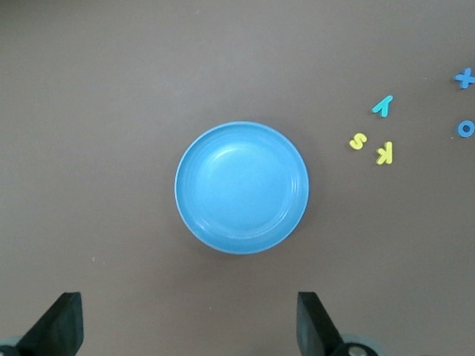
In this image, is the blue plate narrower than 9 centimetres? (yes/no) no
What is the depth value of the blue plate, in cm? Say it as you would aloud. fifty-five centimetres
